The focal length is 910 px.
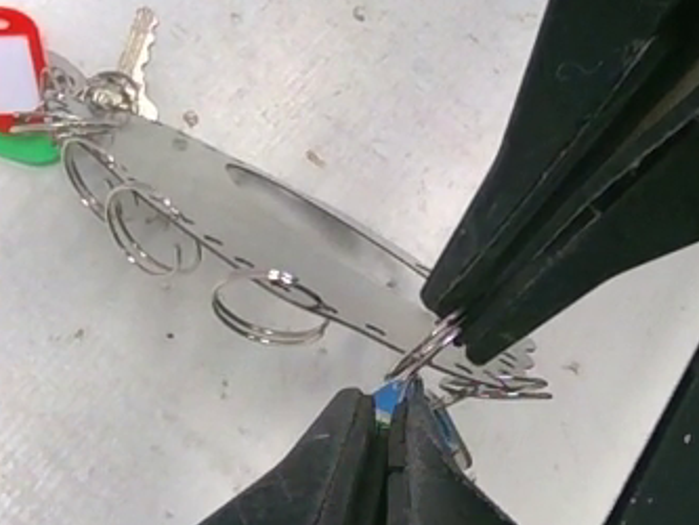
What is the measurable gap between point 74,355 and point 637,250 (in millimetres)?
195

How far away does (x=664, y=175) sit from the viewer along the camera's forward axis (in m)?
0.115

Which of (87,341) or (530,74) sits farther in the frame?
(87,341)

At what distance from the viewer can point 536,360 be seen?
1.035 ft

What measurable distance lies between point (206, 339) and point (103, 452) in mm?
46

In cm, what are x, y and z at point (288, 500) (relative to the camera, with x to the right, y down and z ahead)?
(-0.6, 2.5, 9.5)

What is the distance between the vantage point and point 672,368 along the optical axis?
33.0 cm

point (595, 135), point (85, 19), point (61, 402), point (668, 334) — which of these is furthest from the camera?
point (668, 334)

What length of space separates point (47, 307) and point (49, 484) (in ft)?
0.171

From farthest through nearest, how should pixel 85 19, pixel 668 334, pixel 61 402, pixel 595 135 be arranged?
pixel 668 334, pixel 85 19, pixel 61 402, pixel 595 135

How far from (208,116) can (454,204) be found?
9.0cm

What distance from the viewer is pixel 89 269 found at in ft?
0.934

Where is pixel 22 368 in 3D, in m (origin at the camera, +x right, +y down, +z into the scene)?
(-0.095, 0.031, 0.270)

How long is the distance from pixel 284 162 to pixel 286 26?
53 mm

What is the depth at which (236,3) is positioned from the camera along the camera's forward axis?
329mm

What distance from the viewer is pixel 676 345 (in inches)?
13.12

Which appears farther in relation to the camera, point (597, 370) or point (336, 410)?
point (597, 370)

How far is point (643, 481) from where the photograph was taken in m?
0.311

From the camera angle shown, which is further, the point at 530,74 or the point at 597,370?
the point at 597,370

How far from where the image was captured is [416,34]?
1.132ft

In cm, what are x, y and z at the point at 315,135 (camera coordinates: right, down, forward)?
(-1.1, -4.4, 32.0)

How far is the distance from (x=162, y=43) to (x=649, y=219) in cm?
23.2

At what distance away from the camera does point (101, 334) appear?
279 mm
